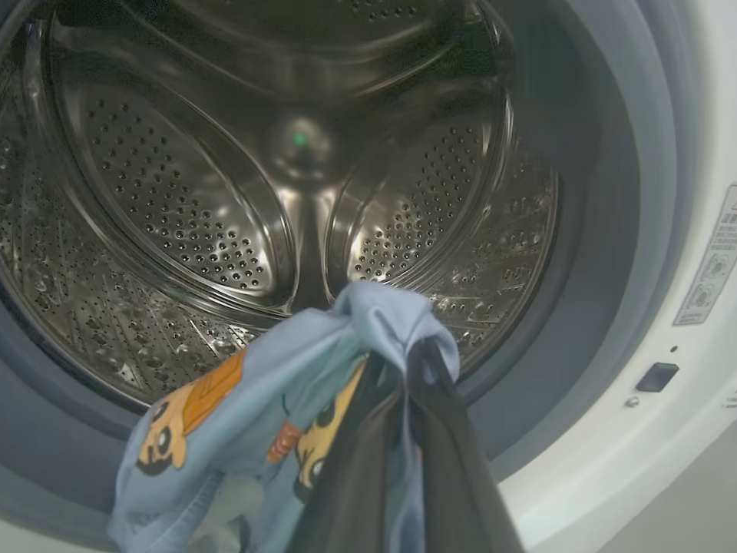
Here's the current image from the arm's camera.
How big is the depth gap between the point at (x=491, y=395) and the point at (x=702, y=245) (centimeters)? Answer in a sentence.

The depth of the point at (x=491, y=395) exceeds that of the point at (x=702, y=245) by 10.4cm.

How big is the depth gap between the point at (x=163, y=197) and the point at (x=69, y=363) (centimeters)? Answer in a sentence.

The depth of the point at (x=163, y=197) exceeds that of the point at (x=69, y=363) by 25.6cm.

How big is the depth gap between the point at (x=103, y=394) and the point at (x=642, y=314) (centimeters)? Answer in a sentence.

The depth of the point at (x=103, y=394) exceeds that of the point at (x=642, y=314) by 6.5cm.

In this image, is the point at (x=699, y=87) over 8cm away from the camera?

yes

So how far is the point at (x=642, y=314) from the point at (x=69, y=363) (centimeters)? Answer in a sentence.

The direct distance between the point at (x=642, y=314) and the point at (x=69, y=363) works out to 31.4cm.

